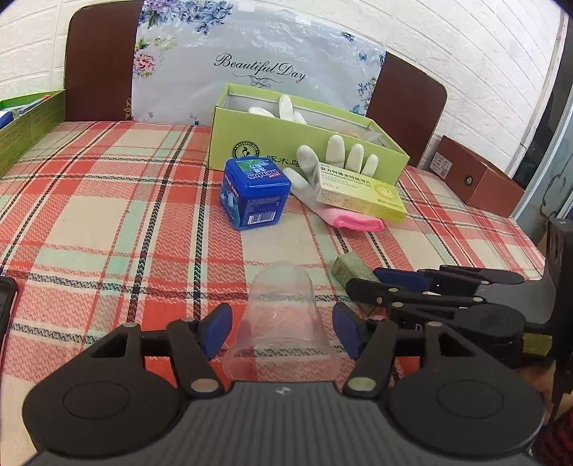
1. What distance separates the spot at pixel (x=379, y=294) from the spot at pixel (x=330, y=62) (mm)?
450mm
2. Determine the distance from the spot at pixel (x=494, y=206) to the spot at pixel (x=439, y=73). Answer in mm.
378mm
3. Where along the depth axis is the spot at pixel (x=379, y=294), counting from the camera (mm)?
181mm
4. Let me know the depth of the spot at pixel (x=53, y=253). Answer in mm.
175mm
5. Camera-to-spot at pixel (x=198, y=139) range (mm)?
391mm
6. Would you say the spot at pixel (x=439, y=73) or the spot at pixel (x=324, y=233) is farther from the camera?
the spot at pixel (x=439, y=73)
